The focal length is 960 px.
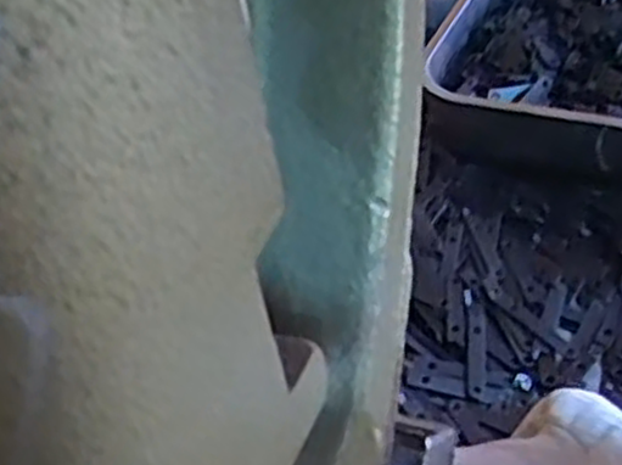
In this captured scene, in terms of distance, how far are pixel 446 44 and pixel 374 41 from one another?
0.461m

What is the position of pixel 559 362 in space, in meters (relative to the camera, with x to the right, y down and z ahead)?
(0.119, 0.062, 0.462)

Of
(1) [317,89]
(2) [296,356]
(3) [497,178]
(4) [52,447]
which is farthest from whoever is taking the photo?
(3) [497,178]

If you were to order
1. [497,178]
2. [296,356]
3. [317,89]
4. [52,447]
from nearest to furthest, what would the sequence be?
[52,447] < [296,356] < [317,89] < [497,178]

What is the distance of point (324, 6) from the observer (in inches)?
6.87

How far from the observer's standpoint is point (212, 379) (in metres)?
0.125

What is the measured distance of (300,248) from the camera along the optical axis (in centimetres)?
18.1

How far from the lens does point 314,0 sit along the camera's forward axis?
175 mm

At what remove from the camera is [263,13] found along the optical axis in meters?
0.178

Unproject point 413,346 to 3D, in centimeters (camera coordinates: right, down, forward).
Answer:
(5.1, 5.7, 47.6)

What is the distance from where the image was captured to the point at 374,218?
17.5cm

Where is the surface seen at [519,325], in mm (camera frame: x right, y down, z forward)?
(104, 47, 480)

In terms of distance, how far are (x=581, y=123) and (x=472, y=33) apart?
138mm

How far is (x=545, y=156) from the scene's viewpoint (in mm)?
554

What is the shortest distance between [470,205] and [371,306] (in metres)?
0.379

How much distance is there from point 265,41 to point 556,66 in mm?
439

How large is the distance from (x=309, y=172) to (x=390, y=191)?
1.6 cm

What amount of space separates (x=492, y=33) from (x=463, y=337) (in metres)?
0.251

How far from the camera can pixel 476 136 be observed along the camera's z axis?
56.8 cm

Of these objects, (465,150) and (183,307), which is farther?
(465,150)

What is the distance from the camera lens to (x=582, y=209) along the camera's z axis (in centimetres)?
54.7

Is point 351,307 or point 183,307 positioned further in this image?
point 351,307
